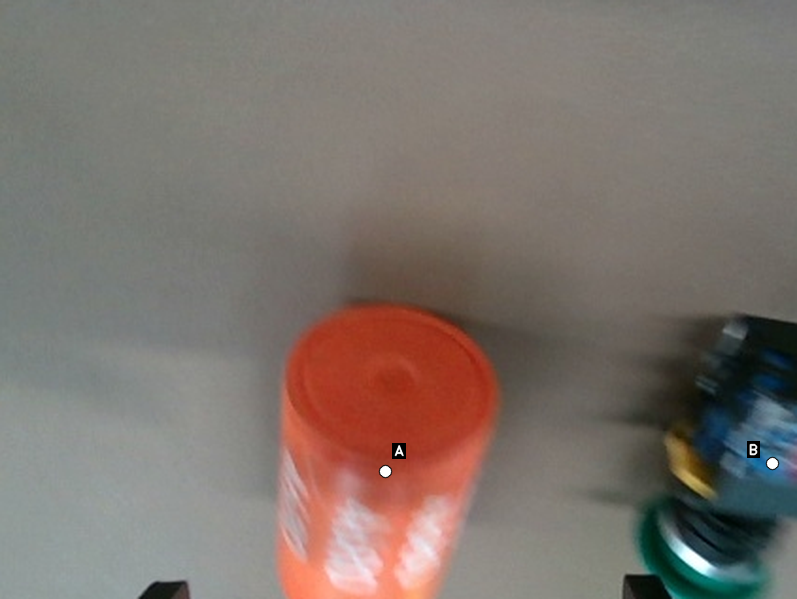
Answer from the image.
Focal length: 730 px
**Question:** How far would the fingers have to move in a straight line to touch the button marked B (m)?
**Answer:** 0.086 metres.

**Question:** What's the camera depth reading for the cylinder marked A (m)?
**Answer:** 0.146 metres.

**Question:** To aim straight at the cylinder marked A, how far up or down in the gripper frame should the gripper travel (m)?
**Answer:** Up by 0.033 metres.

